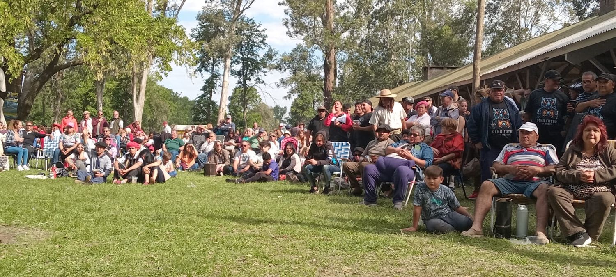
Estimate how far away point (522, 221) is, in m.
5.25
